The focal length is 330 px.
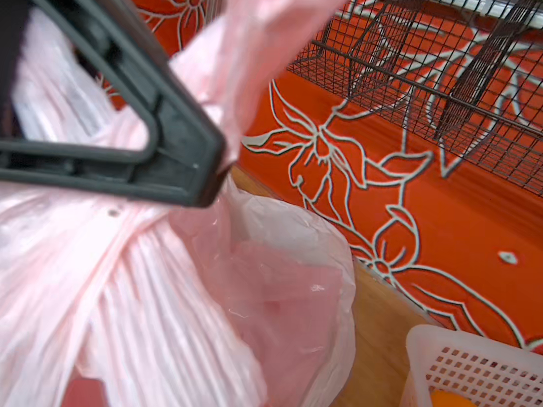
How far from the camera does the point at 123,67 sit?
0.208 feet

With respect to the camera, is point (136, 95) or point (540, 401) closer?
point (136, 95)

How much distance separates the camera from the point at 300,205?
72.6cm

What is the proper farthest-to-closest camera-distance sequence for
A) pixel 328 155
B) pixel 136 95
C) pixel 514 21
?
pixel 328 155 > pixel 514 21 > pixel 136 95

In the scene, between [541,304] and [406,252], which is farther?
[406,252]

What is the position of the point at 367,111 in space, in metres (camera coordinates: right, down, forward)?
(0.149, -0.140, 0.587)

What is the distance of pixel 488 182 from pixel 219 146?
0.537 meters

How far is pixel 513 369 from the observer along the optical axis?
436 millimetres

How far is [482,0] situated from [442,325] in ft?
1.436

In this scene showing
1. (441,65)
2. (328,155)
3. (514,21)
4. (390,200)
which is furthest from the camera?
(328,155)

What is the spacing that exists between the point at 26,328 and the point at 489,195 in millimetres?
567

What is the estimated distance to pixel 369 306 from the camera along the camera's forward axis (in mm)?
566

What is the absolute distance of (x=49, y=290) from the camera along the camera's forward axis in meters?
0.064

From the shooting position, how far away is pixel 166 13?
62.9 centimetres

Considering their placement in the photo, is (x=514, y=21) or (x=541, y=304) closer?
(x=514, y=21)

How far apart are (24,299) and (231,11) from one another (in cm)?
7.1

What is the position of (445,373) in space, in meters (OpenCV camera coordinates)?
(0.197, 0.187, 0.435)

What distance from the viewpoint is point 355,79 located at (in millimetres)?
569

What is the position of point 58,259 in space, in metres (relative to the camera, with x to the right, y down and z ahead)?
(-0.047, 0.012, 0.066)

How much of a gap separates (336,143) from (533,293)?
1.097 feet

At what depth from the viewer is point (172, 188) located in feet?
0.217

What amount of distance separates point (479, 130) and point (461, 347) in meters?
0.259

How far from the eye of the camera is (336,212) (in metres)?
0.674
